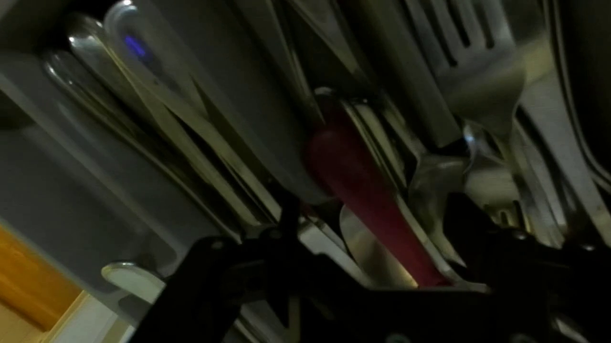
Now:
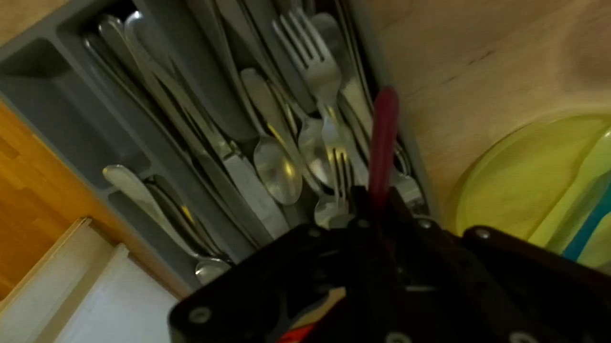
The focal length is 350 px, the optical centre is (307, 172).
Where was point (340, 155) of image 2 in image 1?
[501, 219]
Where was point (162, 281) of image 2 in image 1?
hidden
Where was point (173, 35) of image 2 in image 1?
[194, 34]
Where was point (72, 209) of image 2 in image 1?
hidden
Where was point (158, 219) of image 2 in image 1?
hidden
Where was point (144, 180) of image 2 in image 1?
[169, 278]
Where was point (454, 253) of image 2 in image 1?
on the gripper
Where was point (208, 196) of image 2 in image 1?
hidden
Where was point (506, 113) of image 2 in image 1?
out of view
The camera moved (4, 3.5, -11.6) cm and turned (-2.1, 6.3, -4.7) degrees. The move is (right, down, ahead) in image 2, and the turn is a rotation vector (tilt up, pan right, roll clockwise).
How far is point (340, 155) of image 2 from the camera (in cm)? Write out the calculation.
Same point in image 1: (501, 219)
Lens distortion: small
Corrected for the turn = (501, 219) rotated by (2.1, -6.3, 4.7) degrees = (449, 217)
Disparity in x = 449 - 340 = 109 px
Pixels from centre = 449 - 307 = 142 px
Depth = (focal length * move right - pixels from centre * move ahead) / disparity = (350 * 4 - 142 * (-11.6)) / 109 = (1400 - (-1647.2)) / 109 = 3047.2 / 109 = 28.0 cm
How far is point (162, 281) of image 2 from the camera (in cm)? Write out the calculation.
Same point in image 1: hidden, so can't triangulate
Depth ~ 184.3 cm
